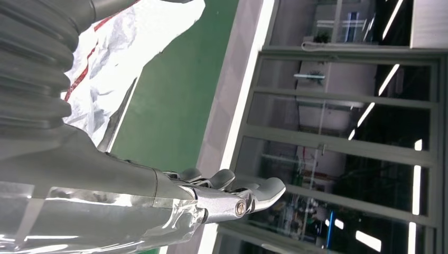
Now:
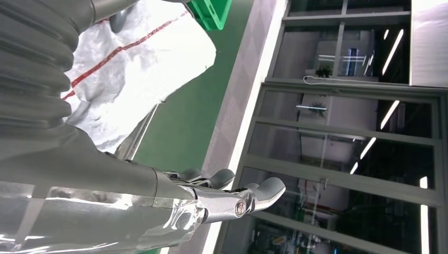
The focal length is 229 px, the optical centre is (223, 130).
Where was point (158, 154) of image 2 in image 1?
[162, 115]
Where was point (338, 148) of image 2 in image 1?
[335, 117]
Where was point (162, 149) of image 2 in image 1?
[165, 111]
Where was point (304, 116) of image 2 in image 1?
[302, 84]
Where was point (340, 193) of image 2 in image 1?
[337, 158]
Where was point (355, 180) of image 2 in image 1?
[352, 145]
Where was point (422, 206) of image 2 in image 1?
[416, 167]
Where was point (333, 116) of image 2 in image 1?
[331, 83]
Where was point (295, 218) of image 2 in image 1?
[294, 184]
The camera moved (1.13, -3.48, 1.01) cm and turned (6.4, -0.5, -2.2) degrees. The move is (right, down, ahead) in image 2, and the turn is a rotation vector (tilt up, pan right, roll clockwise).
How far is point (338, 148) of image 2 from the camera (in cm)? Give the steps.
Match in image 1: (335, 117)
Lens distortion: small
Without the rotation = (335, 117) rotated by (-6.4, 0.5, 2.2) degrees = (338, 147)
Parallax in y = 147 - 148 = -1 px, too small to triangulate
Depth ≈ 274.4 cm
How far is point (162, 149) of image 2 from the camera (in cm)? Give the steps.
Match in image 1: (165, 111)
Lens distortion: small
Without the rotation = (165, 111) rotated by (-6.4, 0.5, 2.2) degrees = (168, 134)
Parallax in y = 134 - 149 = -15 px
Pixels from centre = 134 - 130 = 4 px
Depth = (focal length × move down - pixels from centre × move ahead) / parallax = (229 × (-3.48) - 4 × 1.01) / (-15) = (-796.92 - 4.04) / (-15) = -800.96 / (-15) = 53.4 cm
